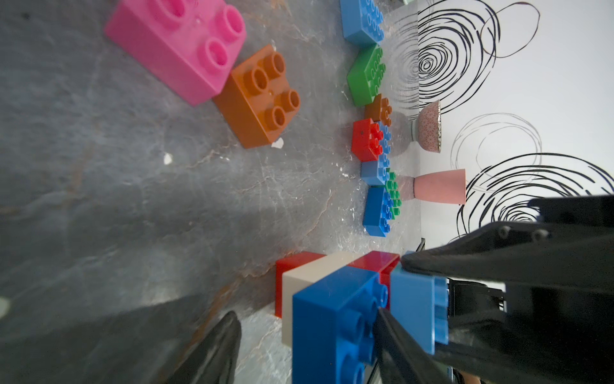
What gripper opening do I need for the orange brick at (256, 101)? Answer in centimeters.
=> Around 3.6 cm
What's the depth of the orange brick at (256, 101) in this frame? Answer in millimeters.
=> Around 92 mm
